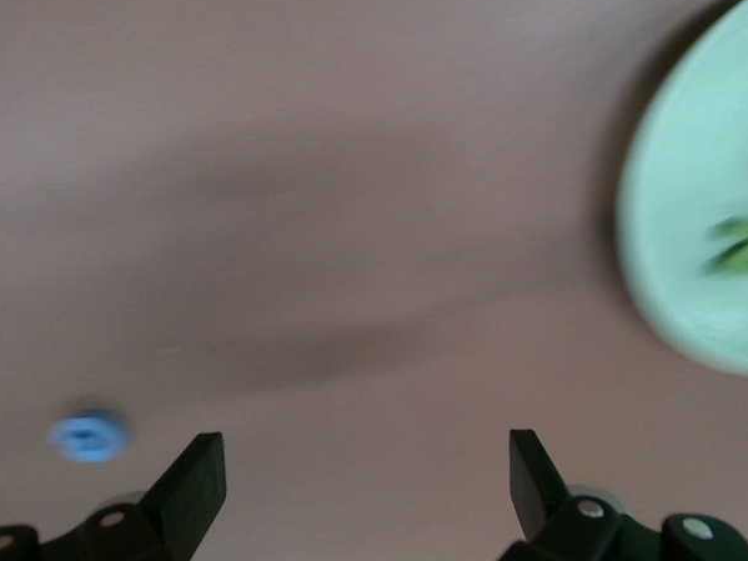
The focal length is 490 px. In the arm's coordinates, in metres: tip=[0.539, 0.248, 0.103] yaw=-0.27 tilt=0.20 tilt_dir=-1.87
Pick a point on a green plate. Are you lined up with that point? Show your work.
Green plate: pixel (704, 214)
Spot straight below the gripper: (377, 311)
Offset right in the picture ~ 0.171 m
Offset up in the picture ~ 0.054 m
Picture right, in the arm's axes = (cos(yaw), sin(yaw)) = (cos(-0.27), sin(-0.27)) = (0.964, -0.267)
Picture up, in the arm's axes = (-sin(yaw), cos(yaw)) = (0.267, 0.964)
Move = offset right * picture right + offset up * picture up = 0.171 * (0.964, -0.267) + 0.054 * (0.267, 0.964) = (0.179, 0.006) m
Target = tip + move = (0.539, 0.248) + (0.179, 0.006) = (0.718, 0.254) m
Length of the move = sqrt(0.179**2 + 0.006**2) = 0.179 m
Lined up (within 0.02 m)? 0.179 >= 0.02, so no
